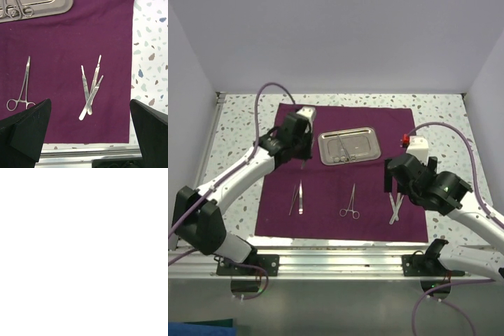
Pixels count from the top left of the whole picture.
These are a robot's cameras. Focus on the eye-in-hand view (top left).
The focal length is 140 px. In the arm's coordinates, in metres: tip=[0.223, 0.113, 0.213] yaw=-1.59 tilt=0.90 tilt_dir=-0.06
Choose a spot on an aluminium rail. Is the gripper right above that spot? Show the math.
Aluminium rail: at (89, 154)
Spot straight below the gripper: (86, 95)
Offset right in the image ≈ 0.006 m
Offset up in the image ≈ -0.152 m
Image right, in the arm's axes = (cos(yaw), sin(yaw)) = (cos(-1.59), sin(-1.59)) = (-0.019, -1.000)
Image up, in the arm's axes = (-sin(yaw), cos(yaw)) = (1.000, -0.019)
Move = offset right × image right + offset up × image up = 0.006 × (-0.019, -1.000) + (-0.152) × (1.000, -0.019) = (-0.152, -0.003) m
Target = tip + move = (0.223, 0.113) + (-0.152, -0.003) = (0.071, 0.110) m
Distance to move = √((-0.152)² + (-0.003)²) = 0.152 m
Lined up (within 0.02 m)? 0.152 ≥ 0.02, so no
